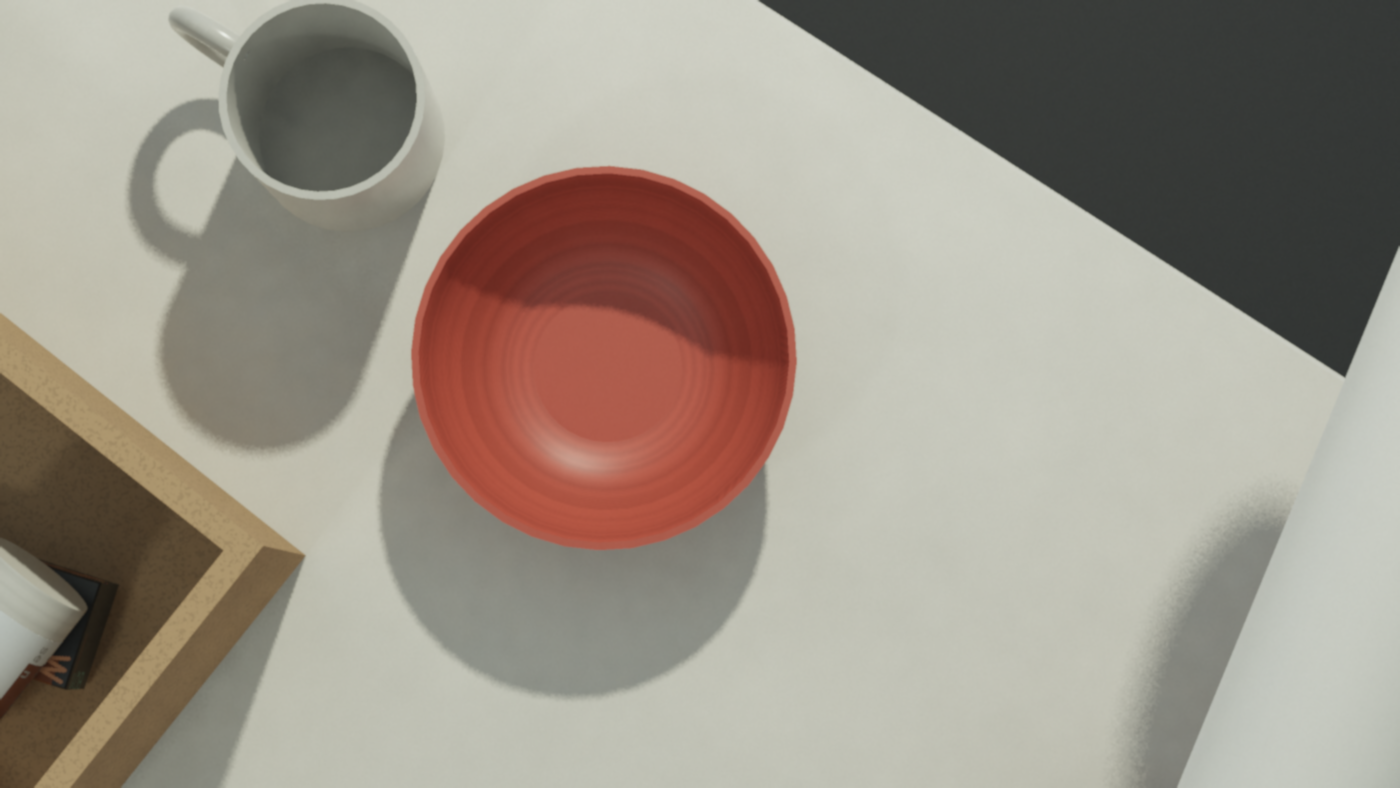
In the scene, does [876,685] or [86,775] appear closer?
[86,775]

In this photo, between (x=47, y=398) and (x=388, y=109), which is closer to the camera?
(x=47, y=398)

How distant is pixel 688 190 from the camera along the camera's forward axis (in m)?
1.186

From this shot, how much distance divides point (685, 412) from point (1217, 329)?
8.60 inches

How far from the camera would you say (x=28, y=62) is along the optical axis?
124.4cm

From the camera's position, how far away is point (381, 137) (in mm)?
1237

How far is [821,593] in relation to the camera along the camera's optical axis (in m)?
1.226

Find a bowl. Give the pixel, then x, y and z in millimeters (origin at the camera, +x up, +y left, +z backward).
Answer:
(603,357), at (15, 39, -1230)

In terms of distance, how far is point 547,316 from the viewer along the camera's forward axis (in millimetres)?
1231

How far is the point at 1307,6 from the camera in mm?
2176

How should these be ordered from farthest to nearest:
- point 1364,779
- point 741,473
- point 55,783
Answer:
point 741,473, point 55,783, point 1364,779

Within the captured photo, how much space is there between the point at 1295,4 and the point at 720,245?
107.9 cm

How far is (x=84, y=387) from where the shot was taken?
46.84 inches

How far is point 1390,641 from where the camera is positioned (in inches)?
21.17

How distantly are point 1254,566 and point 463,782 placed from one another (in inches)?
12.98

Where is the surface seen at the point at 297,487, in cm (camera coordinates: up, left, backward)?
(-3.8, 16.3, -123.0)

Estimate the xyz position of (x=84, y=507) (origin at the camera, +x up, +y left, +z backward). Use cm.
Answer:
(-4.6, 24.8, -122.6)

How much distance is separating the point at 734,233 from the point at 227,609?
244mm
